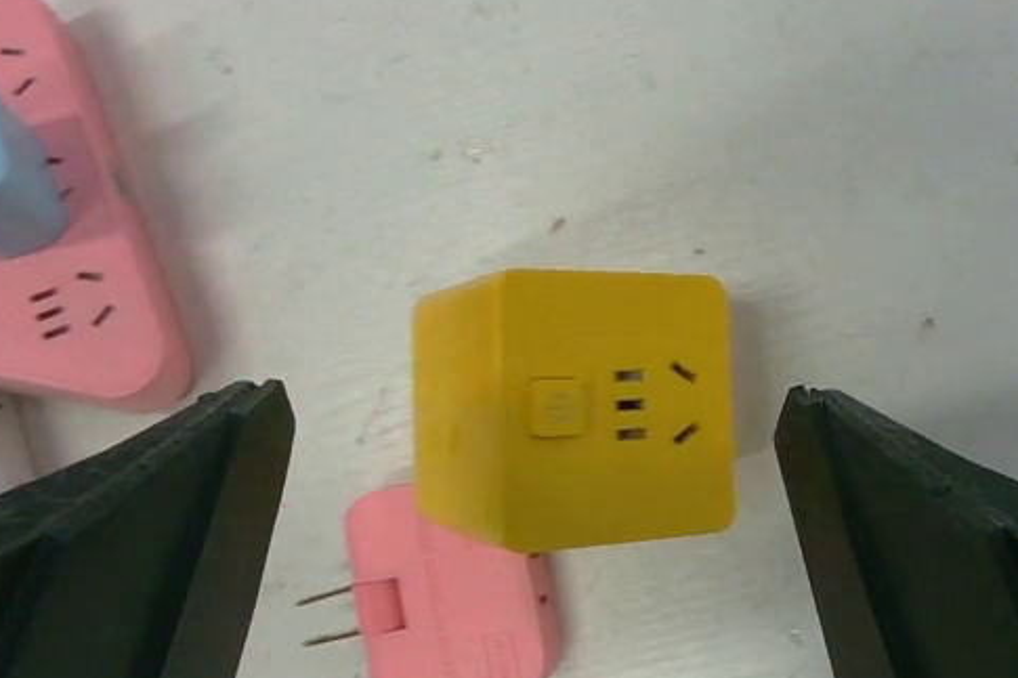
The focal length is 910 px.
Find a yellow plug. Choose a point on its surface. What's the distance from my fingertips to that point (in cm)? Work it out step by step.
Where the fingertips would meet: at (530, 400), depth ≈ 14.9 cm
Yellow plug: at (571, 362), depth ≈ 19.1 cm
Ahead = object depth - fingertip depth = 19.1 - 14.9 = 4.2 cm
Right of the fingertips ≈ 0.8 cm
Down from the fingertips ≈ -0.3 cm
Total distance = √(ahead² + right² + down²) = √(4.2² + 0.8² + (-0.3)²) = 4.3 cm
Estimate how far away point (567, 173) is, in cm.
27.4
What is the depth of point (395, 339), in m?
0.285
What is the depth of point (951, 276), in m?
0.241
